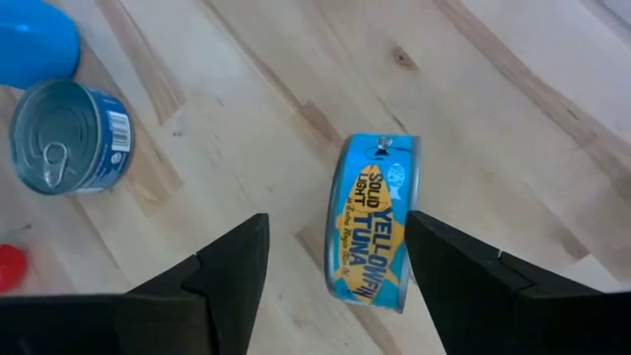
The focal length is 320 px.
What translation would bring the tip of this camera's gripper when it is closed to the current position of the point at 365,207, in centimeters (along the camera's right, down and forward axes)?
(0.9, -0.6, 1.5)

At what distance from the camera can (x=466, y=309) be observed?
7.5 centimetres

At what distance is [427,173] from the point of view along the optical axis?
0.197 meters

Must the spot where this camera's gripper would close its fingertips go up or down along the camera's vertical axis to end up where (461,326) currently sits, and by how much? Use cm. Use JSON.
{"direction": "down", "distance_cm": 1.8}

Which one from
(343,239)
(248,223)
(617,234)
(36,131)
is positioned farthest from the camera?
(36,131)

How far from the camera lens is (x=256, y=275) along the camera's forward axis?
8.8 cm

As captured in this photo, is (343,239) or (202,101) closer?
(343,239)

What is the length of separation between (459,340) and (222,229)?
18.3 centimetres

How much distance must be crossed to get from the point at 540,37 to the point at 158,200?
0.276m

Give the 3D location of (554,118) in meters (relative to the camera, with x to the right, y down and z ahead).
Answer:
(0.137, -0.032, 0.181)

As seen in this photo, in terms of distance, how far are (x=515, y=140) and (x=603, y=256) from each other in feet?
0.256

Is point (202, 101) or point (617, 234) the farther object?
point (202, 101)

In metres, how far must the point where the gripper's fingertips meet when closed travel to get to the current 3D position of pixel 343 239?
0.019

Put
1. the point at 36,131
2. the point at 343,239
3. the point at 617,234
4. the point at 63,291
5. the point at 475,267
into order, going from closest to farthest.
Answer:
the point at 475,267
the point at 343,239
the point at 617,234
the point at 36,131
the point at 63,291

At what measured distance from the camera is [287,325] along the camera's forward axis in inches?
8.52

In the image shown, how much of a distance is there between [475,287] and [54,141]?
11.06 inches

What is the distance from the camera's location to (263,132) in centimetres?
22.4

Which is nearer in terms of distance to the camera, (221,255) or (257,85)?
(221,255)

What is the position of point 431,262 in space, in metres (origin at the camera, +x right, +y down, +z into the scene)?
(0.033, 0.025, 0.091)

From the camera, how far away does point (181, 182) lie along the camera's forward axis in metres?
0.239

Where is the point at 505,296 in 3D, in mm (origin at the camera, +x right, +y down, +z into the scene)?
(37, 23, 62)

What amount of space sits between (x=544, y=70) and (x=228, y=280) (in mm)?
208

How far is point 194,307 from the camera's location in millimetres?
54

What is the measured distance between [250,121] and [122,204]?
125 millimetres

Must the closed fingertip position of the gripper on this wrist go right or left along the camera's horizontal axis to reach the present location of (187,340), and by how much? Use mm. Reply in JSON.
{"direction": "left", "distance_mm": 31}

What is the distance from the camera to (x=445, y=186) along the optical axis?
195 millimetres

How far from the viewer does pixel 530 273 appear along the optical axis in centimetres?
6.6
